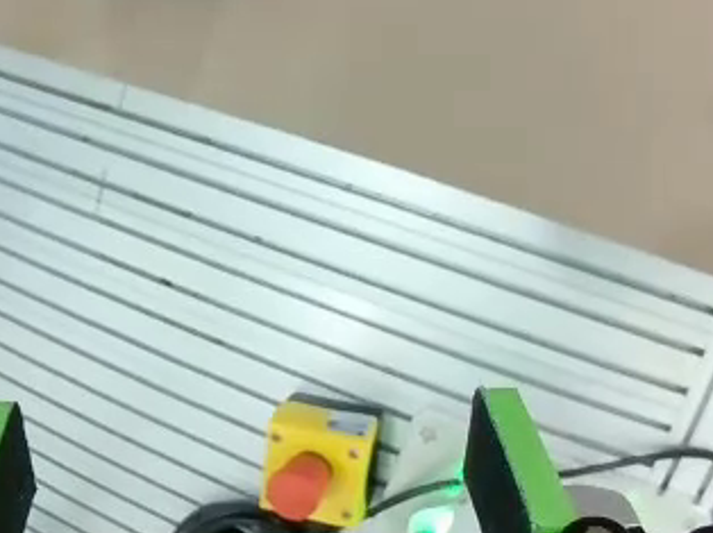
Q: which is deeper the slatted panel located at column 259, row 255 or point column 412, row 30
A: the slatted panel located at column 259, row 255
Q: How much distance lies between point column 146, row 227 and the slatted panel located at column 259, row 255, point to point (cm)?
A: About 10 centimetres, straight-line.
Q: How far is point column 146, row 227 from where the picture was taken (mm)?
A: Point column 146, row 227 sits about 636 millimetres away.
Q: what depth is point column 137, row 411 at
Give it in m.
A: I'd estimate 0.68 metres.
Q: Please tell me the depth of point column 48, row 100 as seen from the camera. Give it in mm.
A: Looks like 634 millimetres.
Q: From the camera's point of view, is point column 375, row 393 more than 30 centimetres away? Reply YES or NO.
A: YES.
